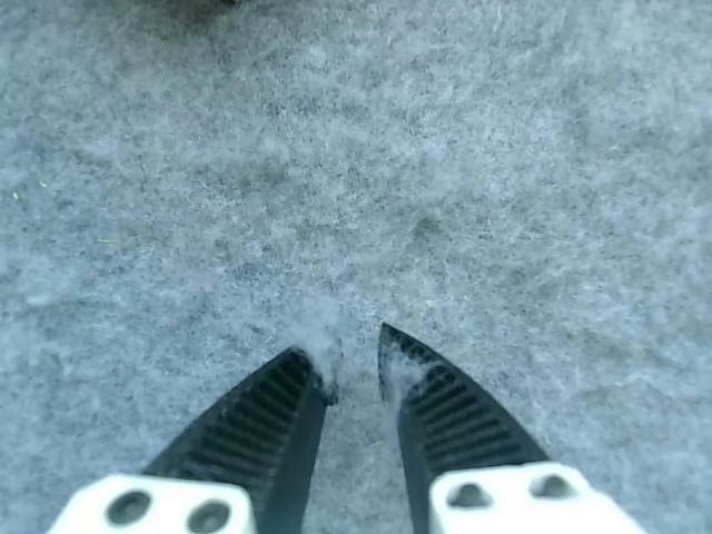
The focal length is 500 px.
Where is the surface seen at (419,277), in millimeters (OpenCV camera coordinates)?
(17, 3, 134)

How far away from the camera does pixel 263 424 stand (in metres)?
0.093

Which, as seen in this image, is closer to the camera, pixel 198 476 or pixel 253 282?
pixel 198 476

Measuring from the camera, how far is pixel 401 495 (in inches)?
5.14

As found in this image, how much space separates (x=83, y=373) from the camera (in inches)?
5.37

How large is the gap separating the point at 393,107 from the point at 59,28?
0.099m

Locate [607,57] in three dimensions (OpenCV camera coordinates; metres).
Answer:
(0.068, -0.056, 0.136)

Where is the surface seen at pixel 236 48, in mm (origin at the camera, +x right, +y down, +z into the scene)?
(-34, -61, 142)

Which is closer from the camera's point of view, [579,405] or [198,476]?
[198,476]

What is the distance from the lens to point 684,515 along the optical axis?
0.126 m

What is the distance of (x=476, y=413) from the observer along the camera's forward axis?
0.093 m

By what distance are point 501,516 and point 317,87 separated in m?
0.114

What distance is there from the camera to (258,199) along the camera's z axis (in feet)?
0.453

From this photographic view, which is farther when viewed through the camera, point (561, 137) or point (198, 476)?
point (561, 137)

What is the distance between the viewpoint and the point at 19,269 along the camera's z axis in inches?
5.51

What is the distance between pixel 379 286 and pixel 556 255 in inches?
1.87

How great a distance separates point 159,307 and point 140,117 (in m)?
0.054

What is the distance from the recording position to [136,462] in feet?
0.439

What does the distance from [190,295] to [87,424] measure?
0.044 metres

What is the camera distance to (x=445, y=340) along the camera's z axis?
13.3cm

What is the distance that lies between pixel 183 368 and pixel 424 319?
66mm
